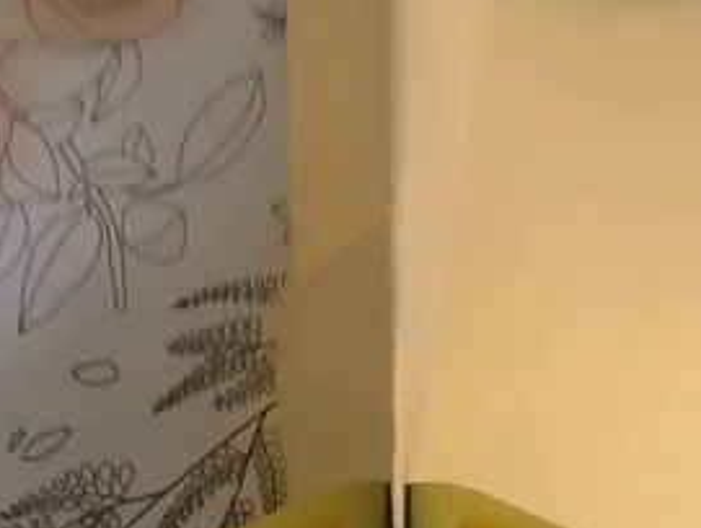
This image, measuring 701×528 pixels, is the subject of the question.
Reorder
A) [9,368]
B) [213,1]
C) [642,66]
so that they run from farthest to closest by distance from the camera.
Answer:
1. [642,66]
2. [213,1]
3. [9,368]

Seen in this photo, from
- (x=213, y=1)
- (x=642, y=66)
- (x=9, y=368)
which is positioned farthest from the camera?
(x=642, y=66)

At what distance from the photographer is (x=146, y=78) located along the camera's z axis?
144mm

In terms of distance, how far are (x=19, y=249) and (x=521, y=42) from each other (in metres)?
0.087

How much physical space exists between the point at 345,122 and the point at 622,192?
0.048 m

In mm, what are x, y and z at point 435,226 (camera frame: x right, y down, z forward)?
(13, -6, 150)

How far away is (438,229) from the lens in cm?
15.0

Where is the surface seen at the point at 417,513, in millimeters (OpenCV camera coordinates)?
(6, 20, 85)

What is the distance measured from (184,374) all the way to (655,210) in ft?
0.266

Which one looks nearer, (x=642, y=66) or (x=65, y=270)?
(x=65, y=270)

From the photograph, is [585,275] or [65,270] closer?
[65,270]

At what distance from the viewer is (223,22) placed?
0.495 ft

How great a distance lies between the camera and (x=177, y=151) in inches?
5.61

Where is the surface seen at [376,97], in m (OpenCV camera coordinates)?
(0.004, -0.025, 0.149)

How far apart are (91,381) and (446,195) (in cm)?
5.8

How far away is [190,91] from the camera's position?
0.146 meters

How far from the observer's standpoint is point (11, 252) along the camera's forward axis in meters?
0.131

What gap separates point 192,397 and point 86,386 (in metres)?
0.013

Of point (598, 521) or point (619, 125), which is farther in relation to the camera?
point (619, 125)

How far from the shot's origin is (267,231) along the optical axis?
0.469ft

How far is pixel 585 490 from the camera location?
146mm

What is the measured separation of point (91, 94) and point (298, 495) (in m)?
0.062

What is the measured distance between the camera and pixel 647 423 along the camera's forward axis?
152 mm
